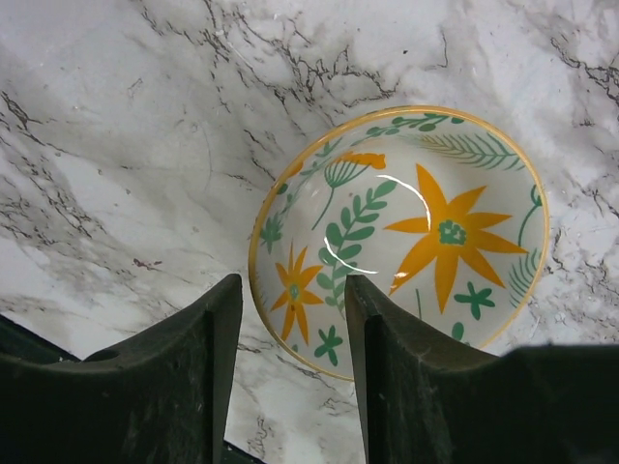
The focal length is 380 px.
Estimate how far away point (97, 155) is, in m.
0.175
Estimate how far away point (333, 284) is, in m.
0.189
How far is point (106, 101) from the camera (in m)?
0.166
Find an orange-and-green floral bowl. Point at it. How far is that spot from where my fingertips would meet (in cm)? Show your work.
Where the fingertips would meet: pixel (293, 280), depth ≈ 14.9 cm
Orange-and-green floral bowl: pixel (418, 198), depth ≈ 18.7 cm
Ahead = object depth - fingertip depth = 18.7 - 14.9 = 3.8 cm
Right of the fingertips ≈ 5.9 cm
Down from the fingertips ≈ -3.6 cm
Straight-line distance = √(ahead² + right² + down²) = √(3.8² + 5.9² + (-3.6)²) = 7.9 cm
